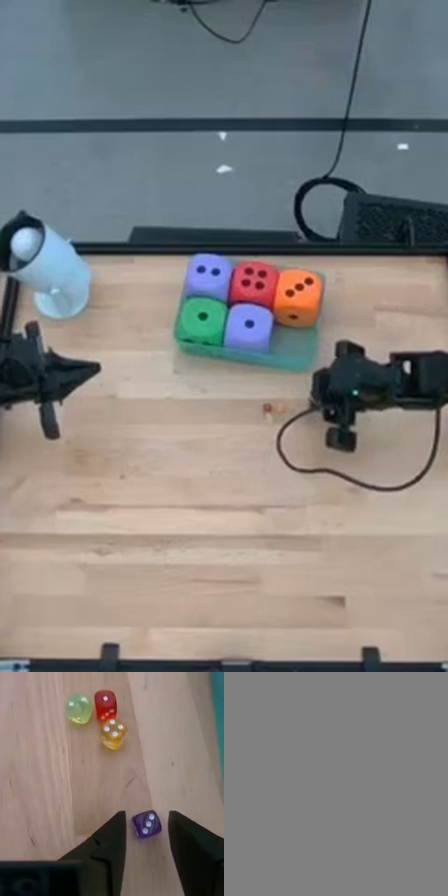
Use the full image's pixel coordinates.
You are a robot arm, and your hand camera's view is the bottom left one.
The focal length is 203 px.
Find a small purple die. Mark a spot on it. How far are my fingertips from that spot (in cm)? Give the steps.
Where the fingertips would meet: pixel (147, 819), depth ~ 10.9 cm
Small purple die: pixel (146, 825), depth ~ 11.5 cm
Ahead = object depth - fingertip depth = 11.5 - 10.9 = 0.6 cm
Right of the fingertips ~ 0.0 cm
Down from the fingertips ~ 0.4 cm
Distance = sqrt(ahead**2 + right**2 + down**2) = sqrt(0.6**2 + 0.0**2 + 0.4**2) = 0.7 cm
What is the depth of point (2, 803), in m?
0.117
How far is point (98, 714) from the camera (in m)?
0.134
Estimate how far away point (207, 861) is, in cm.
6.3
